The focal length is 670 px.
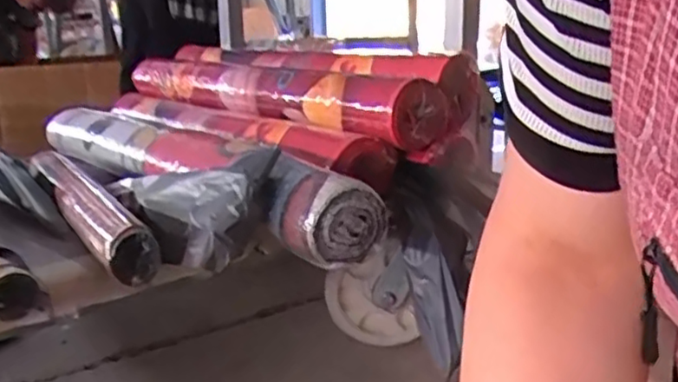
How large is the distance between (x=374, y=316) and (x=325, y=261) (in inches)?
16.68

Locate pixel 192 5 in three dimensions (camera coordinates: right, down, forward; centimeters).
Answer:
(-30.1, -38.2, 137.5)

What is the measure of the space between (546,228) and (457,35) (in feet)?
2.01

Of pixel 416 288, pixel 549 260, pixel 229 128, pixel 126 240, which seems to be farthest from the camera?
pixel 229 128

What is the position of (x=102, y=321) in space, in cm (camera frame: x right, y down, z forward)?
(-38.9, 21.5, 109.8)

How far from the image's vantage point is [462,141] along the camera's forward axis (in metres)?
0.88

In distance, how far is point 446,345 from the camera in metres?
0.91

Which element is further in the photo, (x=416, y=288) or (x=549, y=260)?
(x=416, y=288)

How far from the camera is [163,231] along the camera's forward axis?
686 millimetres

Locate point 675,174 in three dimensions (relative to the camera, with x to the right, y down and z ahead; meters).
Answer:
(0.106, -0.005, 0.210)

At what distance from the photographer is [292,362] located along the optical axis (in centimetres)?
103.5

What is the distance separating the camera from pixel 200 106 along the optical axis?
1.09 metres

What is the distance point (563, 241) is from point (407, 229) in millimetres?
532

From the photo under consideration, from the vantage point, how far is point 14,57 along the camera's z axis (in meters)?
1.54

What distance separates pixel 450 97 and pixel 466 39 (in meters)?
0.11

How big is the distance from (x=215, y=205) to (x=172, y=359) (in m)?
0.48

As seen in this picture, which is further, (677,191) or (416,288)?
(416,288)

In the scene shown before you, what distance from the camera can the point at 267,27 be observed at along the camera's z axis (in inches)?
111.74

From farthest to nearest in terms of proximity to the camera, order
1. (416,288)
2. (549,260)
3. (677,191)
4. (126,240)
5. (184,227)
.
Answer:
(416,288) > (184,227) > (126,240) > (549,260) > (677,191)

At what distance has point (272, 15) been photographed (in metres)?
2.85

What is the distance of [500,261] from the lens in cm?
36.0

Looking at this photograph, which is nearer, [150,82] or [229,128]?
[229,128]

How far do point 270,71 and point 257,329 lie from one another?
16.97 inches
